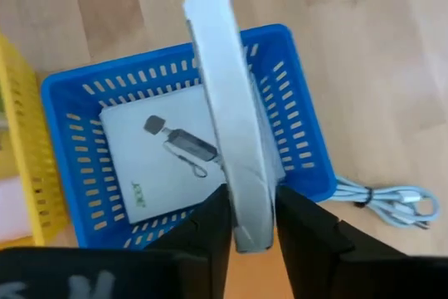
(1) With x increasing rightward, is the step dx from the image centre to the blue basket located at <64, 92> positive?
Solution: no
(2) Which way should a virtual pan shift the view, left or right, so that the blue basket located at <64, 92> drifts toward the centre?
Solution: left
